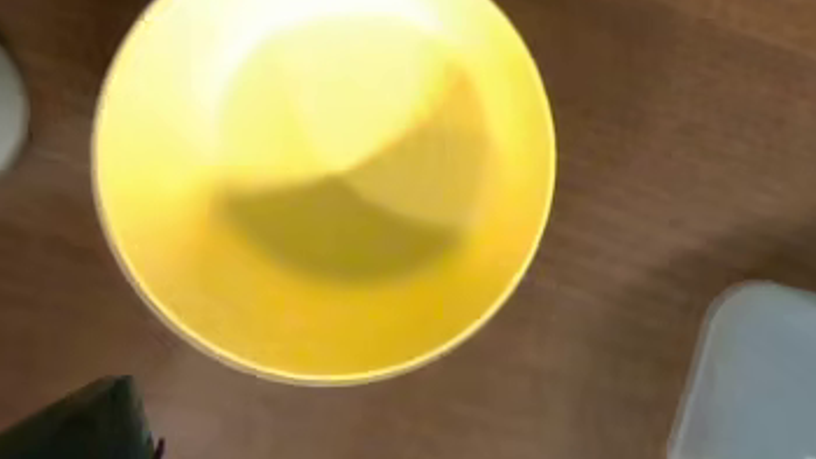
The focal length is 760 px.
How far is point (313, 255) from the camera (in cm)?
24.5
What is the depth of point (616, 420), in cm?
26.1
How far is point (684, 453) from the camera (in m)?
0.26
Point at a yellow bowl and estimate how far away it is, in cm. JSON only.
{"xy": [322, 133], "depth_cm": 24.3}
